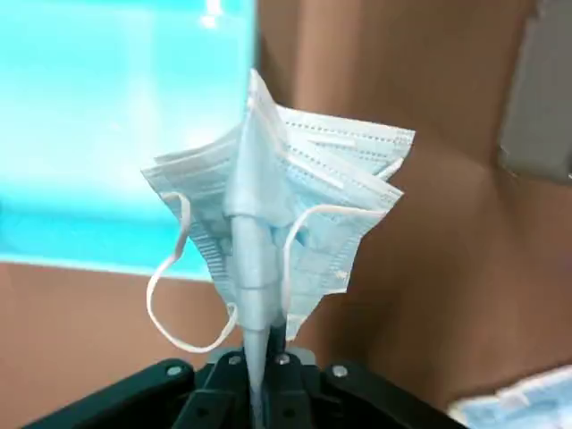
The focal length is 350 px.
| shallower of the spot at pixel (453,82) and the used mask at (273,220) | The used mask at (273,220). |
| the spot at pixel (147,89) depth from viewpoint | 34 centimetres. |
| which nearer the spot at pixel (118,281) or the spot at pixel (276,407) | The spot at pixel (276,407). |
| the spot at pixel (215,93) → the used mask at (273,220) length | 25 centimetres. |
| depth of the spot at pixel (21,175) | 37 centimetres. |
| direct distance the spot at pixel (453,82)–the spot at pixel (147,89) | 30 centimetres. |
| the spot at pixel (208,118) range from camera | 35 centimetres. |
